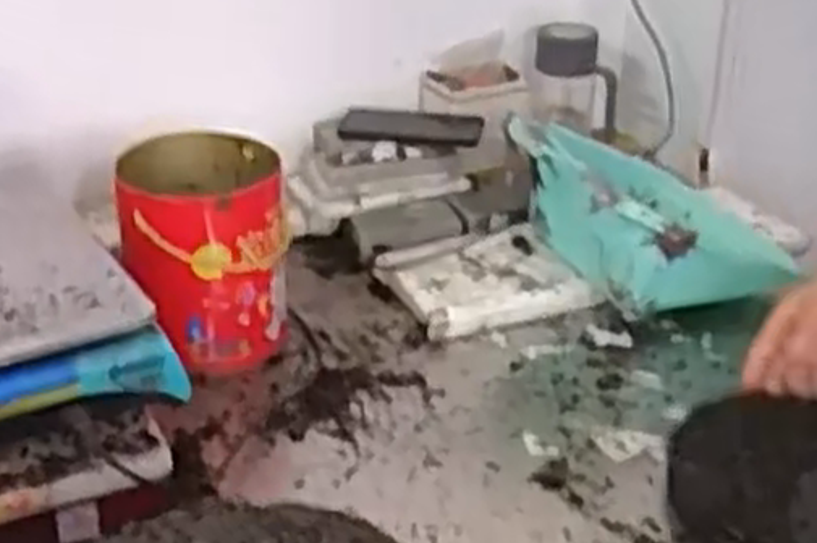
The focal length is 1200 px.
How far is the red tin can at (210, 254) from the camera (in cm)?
117.5
